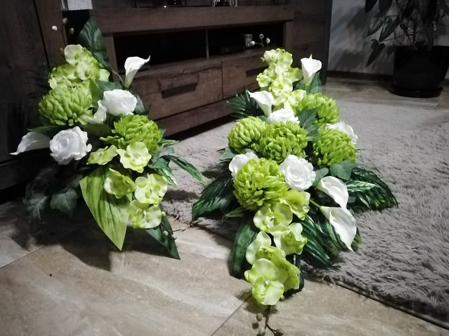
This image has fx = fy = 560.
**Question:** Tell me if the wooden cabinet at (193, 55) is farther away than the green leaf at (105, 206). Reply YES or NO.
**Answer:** YES.

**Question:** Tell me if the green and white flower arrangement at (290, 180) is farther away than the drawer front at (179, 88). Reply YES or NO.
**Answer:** NO.

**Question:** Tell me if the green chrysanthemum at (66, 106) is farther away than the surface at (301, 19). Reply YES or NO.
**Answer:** NO.

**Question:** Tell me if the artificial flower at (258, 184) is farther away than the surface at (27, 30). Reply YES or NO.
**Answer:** NO.

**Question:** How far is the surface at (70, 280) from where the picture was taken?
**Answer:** ~1336 mm.

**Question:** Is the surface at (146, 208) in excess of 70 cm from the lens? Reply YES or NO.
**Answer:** YES.

